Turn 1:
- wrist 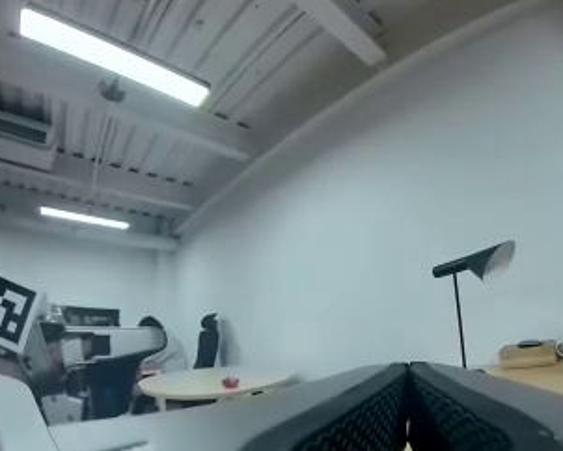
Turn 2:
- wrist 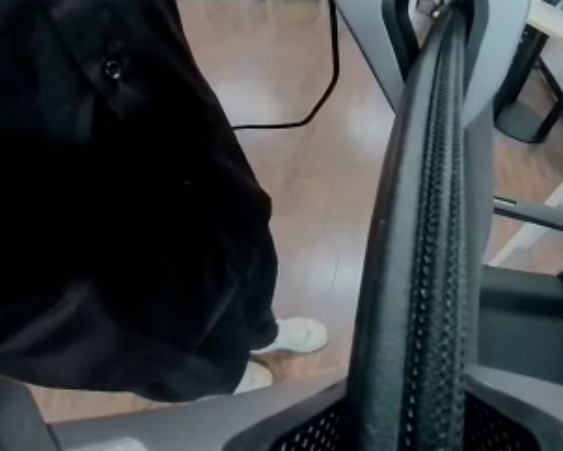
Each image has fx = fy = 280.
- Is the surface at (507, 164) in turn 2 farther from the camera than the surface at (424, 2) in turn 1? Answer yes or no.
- no
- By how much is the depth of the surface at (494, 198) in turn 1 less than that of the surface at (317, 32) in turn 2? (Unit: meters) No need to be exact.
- 1.2 m
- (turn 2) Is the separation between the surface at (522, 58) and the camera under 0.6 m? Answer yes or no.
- no
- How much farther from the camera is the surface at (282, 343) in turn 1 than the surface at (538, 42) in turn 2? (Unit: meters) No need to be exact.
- 1.4 m
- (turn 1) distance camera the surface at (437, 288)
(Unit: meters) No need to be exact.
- 1.3 m
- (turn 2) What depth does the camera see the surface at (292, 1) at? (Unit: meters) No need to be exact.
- 2.9 m
